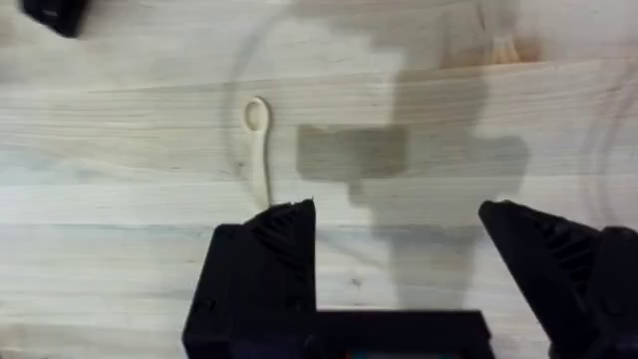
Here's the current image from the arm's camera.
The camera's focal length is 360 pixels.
What's the z-distance of the spoon at pixel column 257, row 149 from the camera?

333 mm

Say which is nearer to the lens: the spot at column 67, row 23 or the spot at column 593, row 32.

the spot at column 593, row 32

If I'm looking through this camera, how far away is the spot at column 393, row 193?

327 mm

what is distance between the spot at column 67, row 23 and the spoon at pixel column 257, row 149

193 mm

